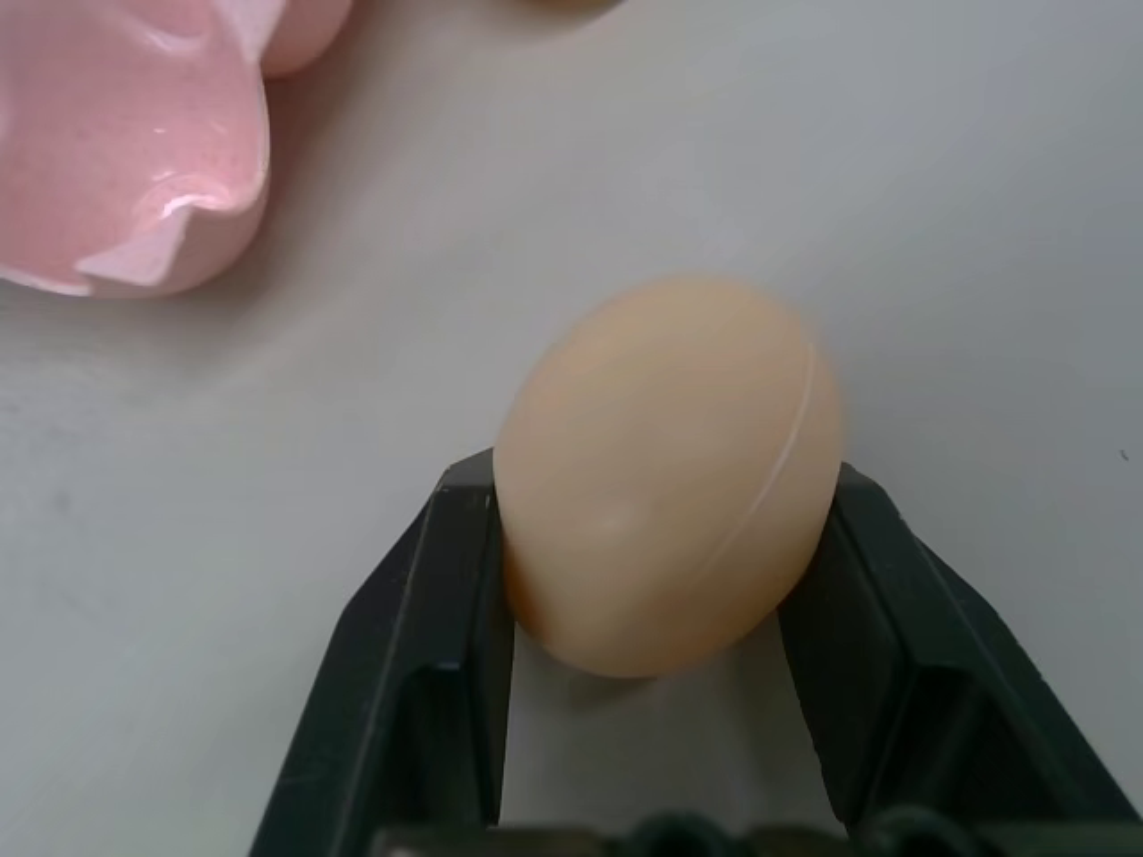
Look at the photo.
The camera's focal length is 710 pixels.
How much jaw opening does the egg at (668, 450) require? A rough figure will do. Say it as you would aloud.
four centimetres

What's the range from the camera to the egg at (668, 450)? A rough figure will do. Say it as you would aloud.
seven centimetres

